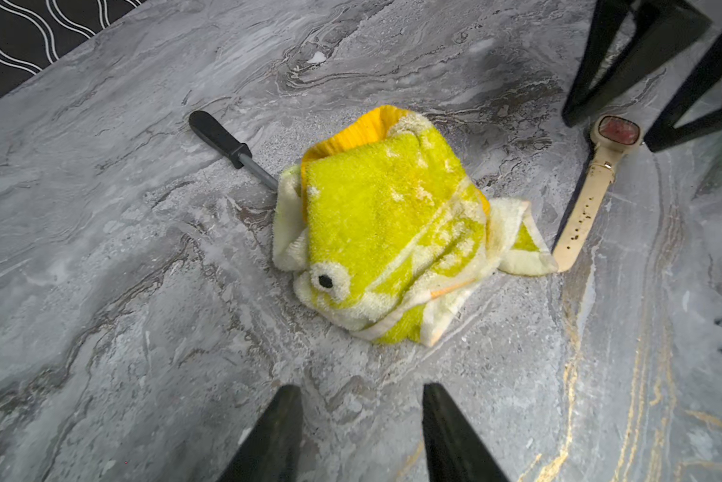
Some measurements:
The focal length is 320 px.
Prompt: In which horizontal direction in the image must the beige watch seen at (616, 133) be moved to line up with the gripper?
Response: left

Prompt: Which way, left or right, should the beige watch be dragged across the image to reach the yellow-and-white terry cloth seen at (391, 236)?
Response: left

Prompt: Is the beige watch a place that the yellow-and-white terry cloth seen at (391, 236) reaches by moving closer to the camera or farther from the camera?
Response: farther

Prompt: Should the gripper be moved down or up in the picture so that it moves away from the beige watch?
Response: down

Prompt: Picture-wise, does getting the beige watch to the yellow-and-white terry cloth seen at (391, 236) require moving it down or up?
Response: down

